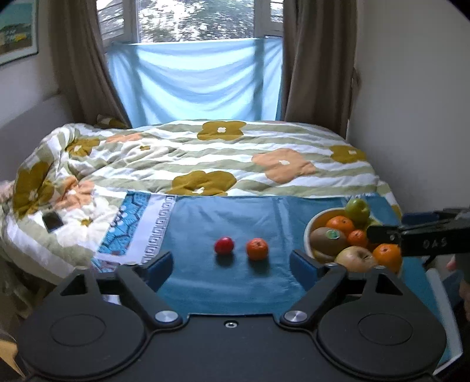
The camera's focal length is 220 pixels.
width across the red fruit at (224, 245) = 3.3 cm.
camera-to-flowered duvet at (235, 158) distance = 97.8 cm.
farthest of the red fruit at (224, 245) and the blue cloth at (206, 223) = The blue cloth.
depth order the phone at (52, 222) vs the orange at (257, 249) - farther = The phone.
